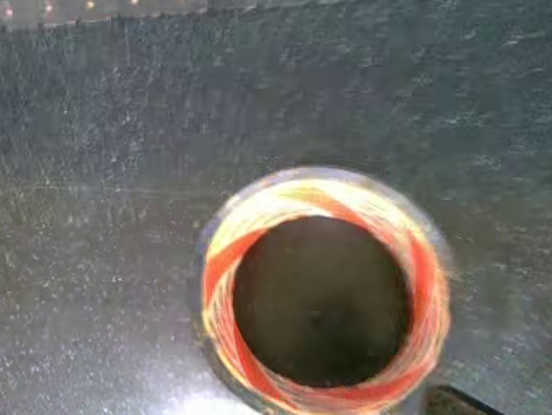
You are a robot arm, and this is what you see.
Teleop check — nudging the hand 20 mm forward, would it still be short of the tape roll at (433, 297)?
yes
Estimate how far the tape roll at (433, 297) sits to the left or right of the gripper tips. (in millimetres)
right: 72 mm
